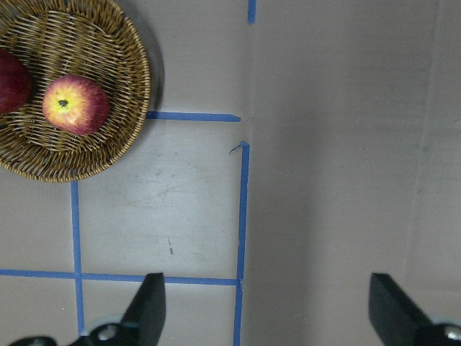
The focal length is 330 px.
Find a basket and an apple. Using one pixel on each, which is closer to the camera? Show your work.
Basket: at (108, 43), depth ≈ 42.6 cm
Apple: at (75, 104), depth ≈ 37.3 cm
Compare the depths: 37.3 < 42.6
Closer: apple
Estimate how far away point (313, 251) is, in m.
0.477
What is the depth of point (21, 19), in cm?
41.9
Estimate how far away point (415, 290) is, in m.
0.487
